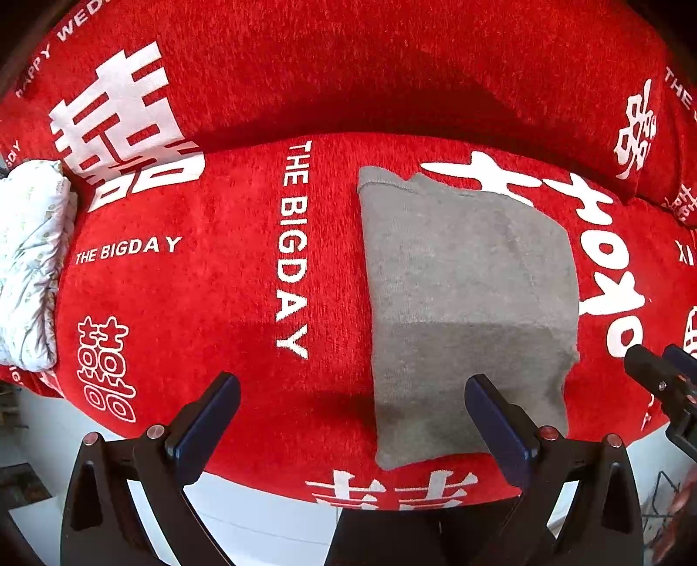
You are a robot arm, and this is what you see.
The surface at column 405, row 403 or the surface at column 137, row 287: which one is nearer the camera? surface at column 405, row 403
Looking at this photo, is the surface at column 349, row 349 farther from the camera than the surface at column 433, row 403? Write 1 for yes and 0 for no. 1
Estimate the camera's range to the surface at column 297, row 393. [centimetres] Leave out the unit. 26.5
Estimate the camera's range to the surface at column 382, row 190. [centimetres] Leave out the unit. 26.0
Distance of the surface at column 394, row 463 from camera < 30 cm? Write 1 for yes and 0 for no. 1
